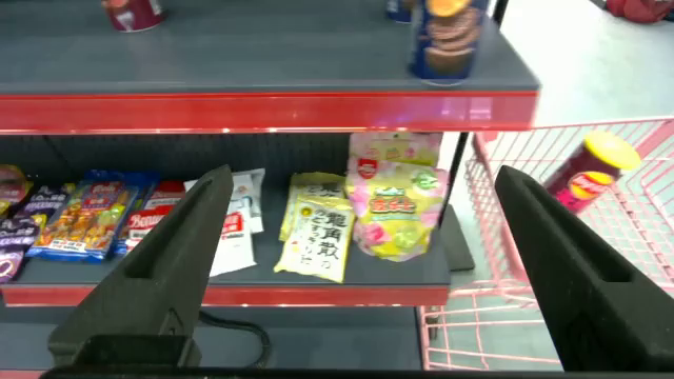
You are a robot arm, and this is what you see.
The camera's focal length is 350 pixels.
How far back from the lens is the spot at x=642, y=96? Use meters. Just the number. 2.09
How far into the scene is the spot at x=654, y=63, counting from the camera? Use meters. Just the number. 2.32
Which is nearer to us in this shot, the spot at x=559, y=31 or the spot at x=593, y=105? spot at x=593, y=105
